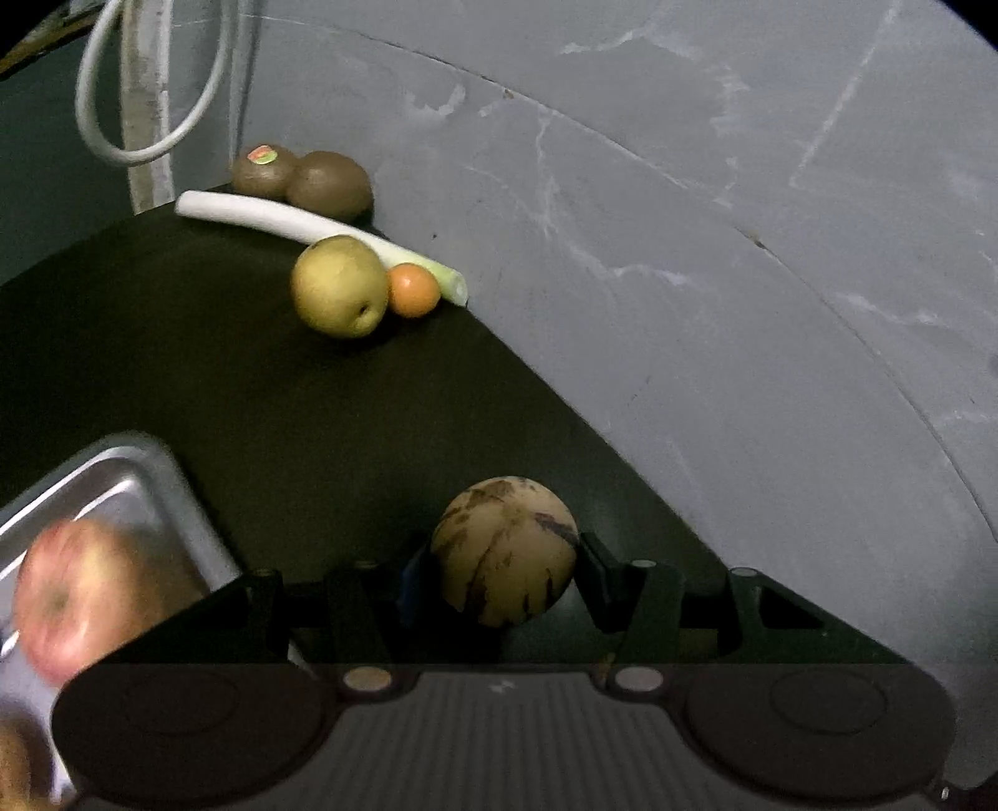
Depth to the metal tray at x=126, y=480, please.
6.2 in.
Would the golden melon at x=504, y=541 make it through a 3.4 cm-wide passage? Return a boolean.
False
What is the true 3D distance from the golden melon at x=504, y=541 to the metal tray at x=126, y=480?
6.8 in.
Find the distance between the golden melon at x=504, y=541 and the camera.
5.2 in.
